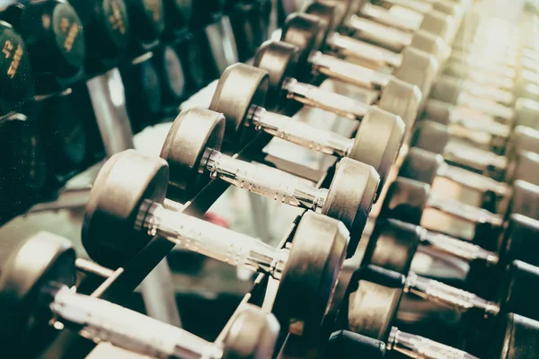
* **the dumbbell handle at (213, 240) real width:** 1.4 inches.
* **est. length of the round weight plate at (310, 274):** 5.0 inches.
* **the dumbbell handle at (213, 240) long side:** 6.7 inches.
* **length (the dumbbell at (149, 218)):** 11.0 inches.
